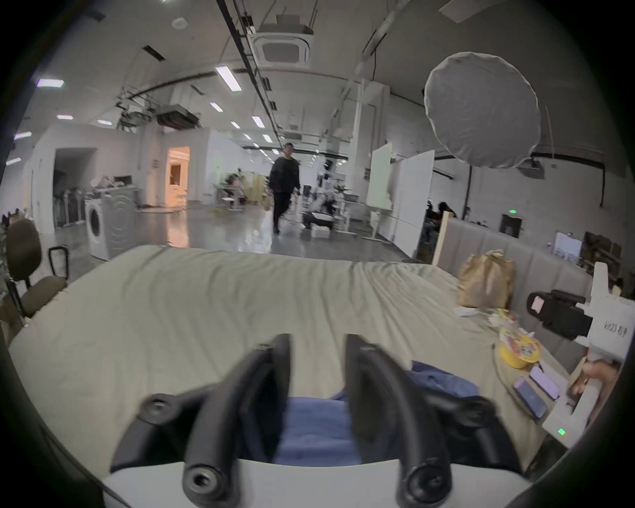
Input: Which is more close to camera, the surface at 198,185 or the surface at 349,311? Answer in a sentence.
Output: The surface at 349,311 sits closer.
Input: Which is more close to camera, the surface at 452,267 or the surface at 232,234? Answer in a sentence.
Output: The surface at 452,267 sits closer.
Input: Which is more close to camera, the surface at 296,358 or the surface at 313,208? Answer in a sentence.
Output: The surface at 296,358 sits closer.
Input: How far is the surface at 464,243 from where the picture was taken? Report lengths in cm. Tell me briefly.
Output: Estimated at 90 centimeters.
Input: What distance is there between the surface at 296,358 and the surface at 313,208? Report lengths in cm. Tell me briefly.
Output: About 386 centimeters.
